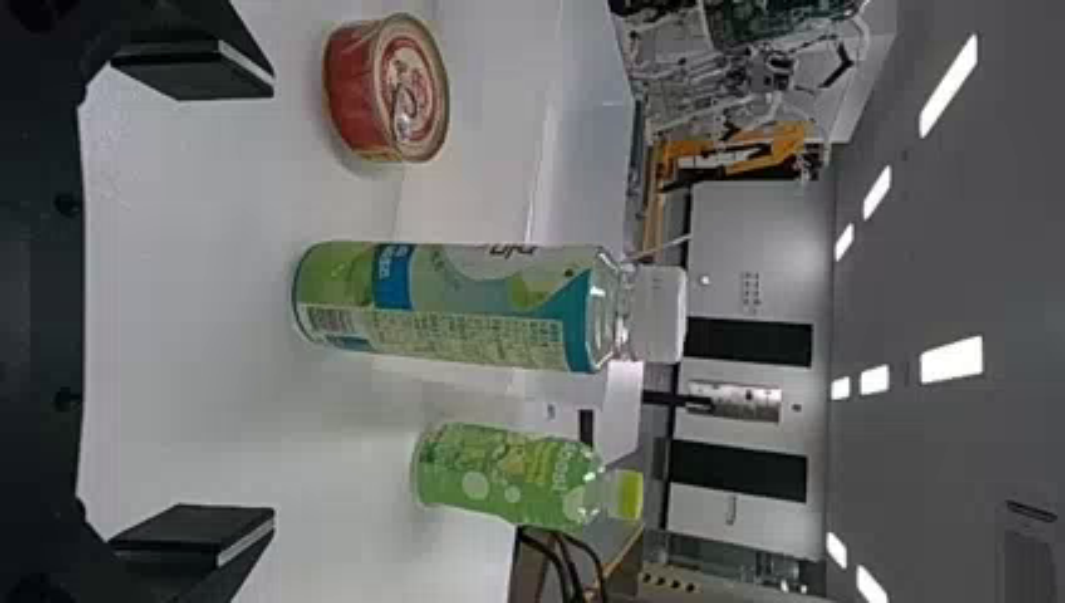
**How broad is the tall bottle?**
5.4cm

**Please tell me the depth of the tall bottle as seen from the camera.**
24.0cm

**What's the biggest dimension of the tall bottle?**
18.7cm

